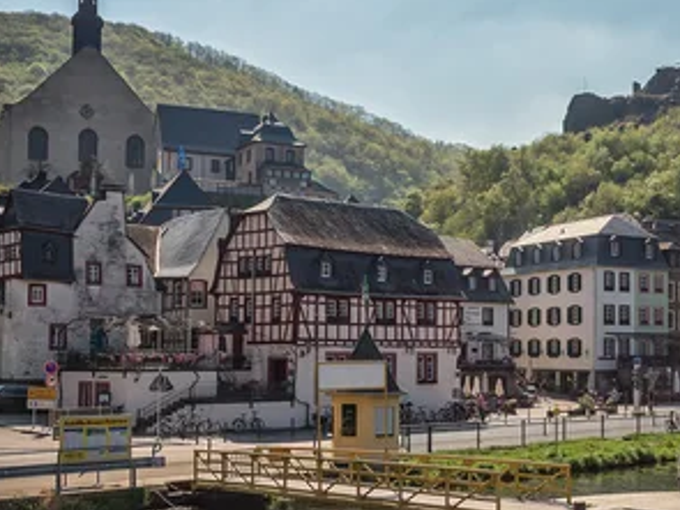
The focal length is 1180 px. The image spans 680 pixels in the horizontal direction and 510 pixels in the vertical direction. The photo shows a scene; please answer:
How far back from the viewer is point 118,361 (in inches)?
2164

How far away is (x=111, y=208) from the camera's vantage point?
63.1 m

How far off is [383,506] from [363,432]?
562cm

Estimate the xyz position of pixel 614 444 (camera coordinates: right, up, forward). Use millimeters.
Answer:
(11837, -8195, 50295)

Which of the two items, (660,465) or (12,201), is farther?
(12,201)

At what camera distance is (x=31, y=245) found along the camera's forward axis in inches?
2373

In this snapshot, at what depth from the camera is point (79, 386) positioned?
177ft

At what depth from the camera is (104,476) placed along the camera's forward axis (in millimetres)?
39407

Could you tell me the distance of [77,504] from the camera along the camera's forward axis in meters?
34.8

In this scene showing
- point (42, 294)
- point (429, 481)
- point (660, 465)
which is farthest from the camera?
point (42, 294)

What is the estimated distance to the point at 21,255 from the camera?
59842mm

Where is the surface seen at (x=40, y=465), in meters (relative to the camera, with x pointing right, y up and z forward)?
(-9.10, -6.42, 37.63)

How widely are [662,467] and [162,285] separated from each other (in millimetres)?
30061

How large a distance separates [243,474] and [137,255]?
2932 centimetres

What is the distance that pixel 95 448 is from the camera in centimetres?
3781

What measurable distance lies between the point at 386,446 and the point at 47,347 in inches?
1098

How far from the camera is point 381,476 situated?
3191 cm

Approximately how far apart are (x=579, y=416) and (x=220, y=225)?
73.9 ft

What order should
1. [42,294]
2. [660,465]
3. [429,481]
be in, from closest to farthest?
1. [429,481]
2. [660,465]
3. [42,294]

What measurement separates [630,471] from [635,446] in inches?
115

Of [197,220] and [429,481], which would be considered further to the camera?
[197,220]

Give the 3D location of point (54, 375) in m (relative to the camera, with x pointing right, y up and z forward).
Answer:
(-11.51, -4.86, 49.73)

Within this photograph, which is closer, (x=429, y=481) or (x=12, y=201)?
(x=429, y=481)
